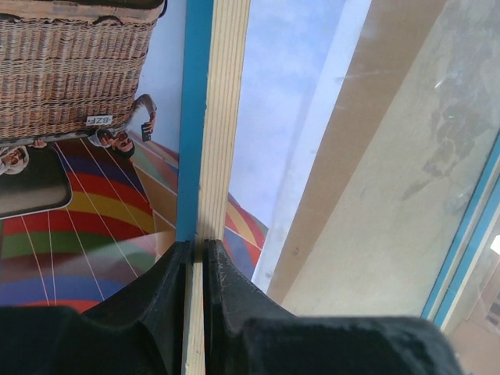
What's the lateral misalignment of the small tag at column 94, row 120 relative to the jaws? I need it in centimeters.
Close to 3.8 cm left.

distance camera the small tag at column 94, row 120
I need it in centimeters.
12.6 cm, roughly.

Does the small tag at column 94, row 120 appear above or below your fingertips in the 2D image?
In the 2D image, the small tag at column 94, row 120 is above the fingertips.

